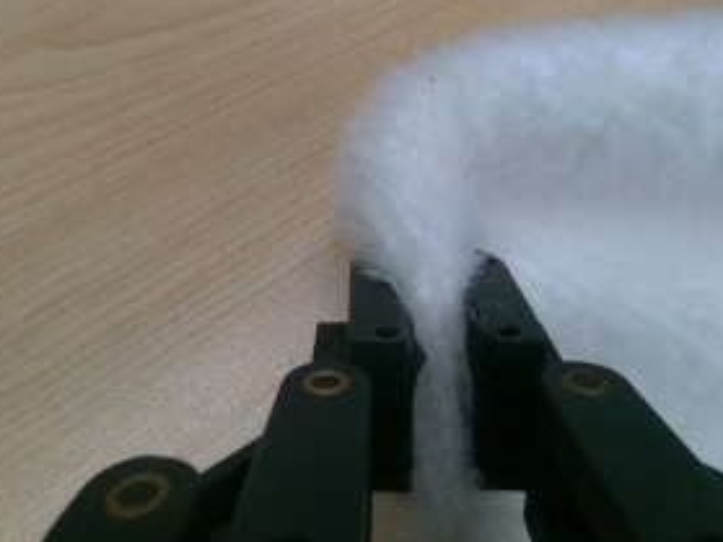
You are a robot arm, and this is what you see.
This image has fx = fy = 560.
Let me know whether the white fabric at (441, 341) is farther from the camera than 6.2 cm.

yes

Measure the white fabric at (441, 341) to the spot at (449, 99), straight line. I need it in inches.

~2.3 in

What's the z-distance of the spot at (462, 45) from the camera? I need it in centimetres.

~14.4 cm

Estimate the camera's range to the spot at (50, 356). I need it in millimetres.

~120 mm

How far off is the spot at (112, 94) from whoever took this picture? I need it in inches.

~5.5 in

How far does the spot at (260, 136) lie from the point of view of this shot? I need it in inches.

~5.4 in

